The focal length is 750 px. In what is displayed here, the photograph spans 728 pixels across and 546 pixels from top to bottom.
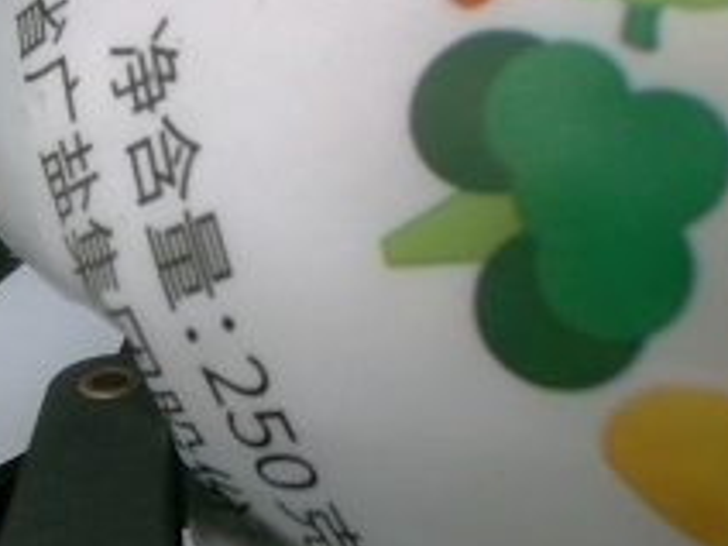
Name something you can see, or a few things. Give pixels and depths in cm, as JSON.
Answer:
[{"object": "bag", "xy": [530, 204], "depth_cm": 5.5}]

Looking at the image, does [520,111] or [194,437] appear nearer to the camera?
[520,111]

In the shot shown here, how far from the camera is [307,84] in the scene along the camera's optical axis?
0.061 m

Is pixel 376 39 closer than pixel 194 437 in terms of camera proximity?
Yes

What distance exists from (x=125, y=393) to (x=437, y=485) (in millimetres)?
42

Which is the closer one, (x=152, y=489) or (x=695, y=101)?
(x=695, y=101)

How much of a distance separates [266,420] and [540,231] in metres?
0.032

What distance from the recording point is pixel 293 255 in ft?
0.210

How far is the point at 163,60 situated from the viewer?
67 mm

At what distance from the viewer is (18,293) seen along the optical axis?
34.9 centimetres

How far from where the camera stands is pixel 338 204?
61mm

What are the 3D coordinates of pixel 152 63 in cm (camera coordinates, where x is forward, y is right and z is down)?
(6.8, -2.0, -2.0)

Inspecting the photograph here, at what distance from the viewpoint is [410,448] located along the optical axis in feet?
0.213

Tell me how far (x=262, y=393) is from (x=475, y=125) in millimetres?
32

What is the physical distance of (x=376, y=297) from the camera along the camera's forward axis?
6.2 cm

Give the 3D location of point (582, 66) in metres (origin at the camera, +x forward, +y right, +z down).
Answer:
(0.052, 0.015, -0.014)

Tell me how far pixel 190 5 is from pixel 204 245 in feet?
0.072

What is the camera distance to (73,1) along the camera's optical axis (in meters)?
0.072
